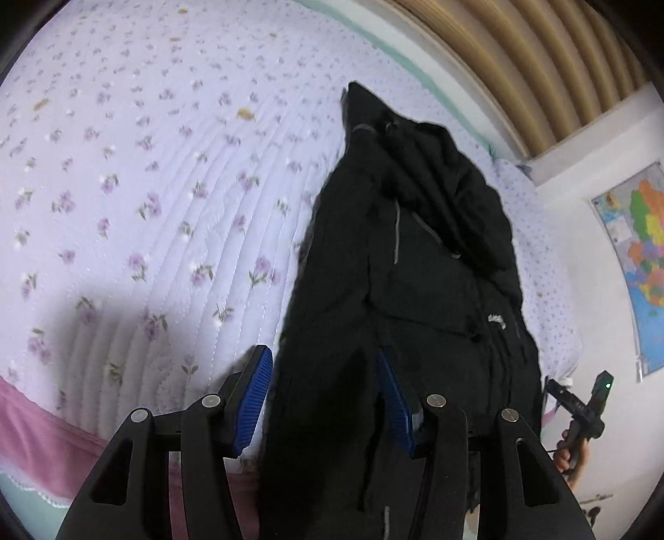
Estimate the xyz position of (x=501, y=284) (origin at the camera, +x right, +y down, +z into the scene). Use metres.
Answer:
(0.321, 0.000, 0.396)

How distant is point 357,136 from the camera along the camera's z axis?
0.891 feet

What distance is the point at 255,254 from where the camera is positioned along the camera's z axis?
17.0cm

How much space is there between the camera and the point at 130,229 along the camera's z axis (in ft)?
0.408

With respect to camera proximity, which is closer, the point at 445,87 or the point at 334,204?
the point at 334,204

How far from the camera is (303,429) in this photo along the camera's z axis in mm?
130

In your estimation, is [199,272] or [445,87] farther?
[445,87]

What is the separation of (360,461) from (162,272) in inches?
6.44

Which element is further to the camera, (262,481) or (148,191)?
(148,191)

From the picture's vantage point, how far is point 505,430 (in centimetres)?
5.8

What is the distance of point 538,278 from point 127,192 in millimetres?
1051

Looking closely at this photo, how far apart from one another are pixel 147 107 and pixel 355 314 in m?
0.264

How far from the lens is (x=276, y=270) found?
17.4cm

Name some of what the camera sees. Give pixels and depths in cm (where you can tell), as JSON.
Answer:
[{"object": "wall map", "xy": [639, 258]}, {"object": "black hooded jacket", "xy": [415, 258], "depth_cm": 24.9}, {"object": "slatted wooden headboard", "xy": [519, 54]}, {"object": "pink skirt", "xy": [37, 440]}]

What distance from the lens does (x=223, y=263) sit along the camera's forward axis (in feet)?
0.511

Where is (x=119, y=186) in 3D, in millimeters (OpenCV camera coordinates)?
(-143, -67, 124)

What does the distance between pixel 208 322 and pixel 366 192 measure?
0.587ft

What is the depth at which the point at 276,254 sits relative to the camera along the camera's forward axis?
0.179 meters
